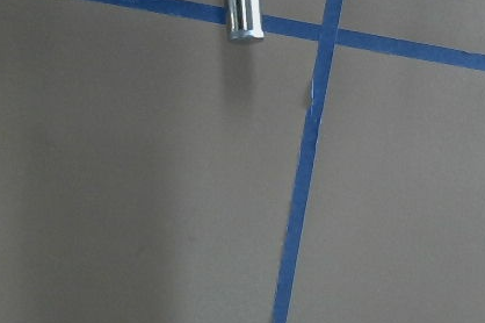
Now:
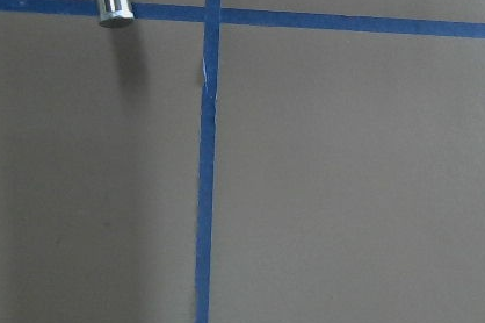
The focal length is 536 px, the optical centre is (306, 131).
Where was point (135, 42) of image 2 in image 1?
[246, 54]
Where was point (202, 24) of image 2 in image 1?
[316, 44]
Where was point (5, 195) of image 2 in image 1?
[90, 198]
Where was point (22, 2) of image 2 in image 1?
out of view
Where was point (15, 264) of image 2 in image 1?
[92, 269]
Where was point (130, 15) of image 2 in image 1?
[261, 35]
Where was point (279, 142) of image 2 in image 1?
[378, 175]
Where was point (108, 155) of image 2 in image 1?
[202, 168]
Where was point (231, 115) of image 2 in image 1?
[333, 142]
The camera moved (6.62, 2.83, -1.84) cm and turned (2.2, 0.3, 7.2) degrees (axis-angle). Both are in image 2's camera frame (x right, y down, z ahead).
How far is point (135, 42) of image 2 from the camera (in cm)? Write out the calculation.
Match in image 1: (246, 54)
Lens distortion: small
Without the rotation = (246, 54) rotated by (-2.2, -0.3, -7.2) degrees = (236, 83)
Shift in x = 236 - 135 = 101 px
Pixels from centre = 236 - 306 = -70 px
Depth = (focal length * move right - pixels from centre * move ahead) / shift = (536 * 6.62 - (-70) * (-1.84)) / 101 = (3548.32 - 128.8) / 101 = 3419.52 / 101 = 33.9 cm
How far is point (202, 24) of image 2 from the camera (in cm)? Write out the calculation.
Match in image 1: (316, 44)
Lens distortion: small
Without the rotation = (316, 44) rotated by (-2.2, -0.3, -7.2) degrees = (304, 65)
Shift in x = 304 - 202 = 102 px
Pixels from centre = 304 - 306 = -2 px
Depth = (focal length * move right - pixels from centre * move ahead) / shift = (536 * 6.62 - (-2) * (-1.84)) / 102 = (3548.32 - 3.68) / 102 = 3544.64 / 102 = 34.8 cm
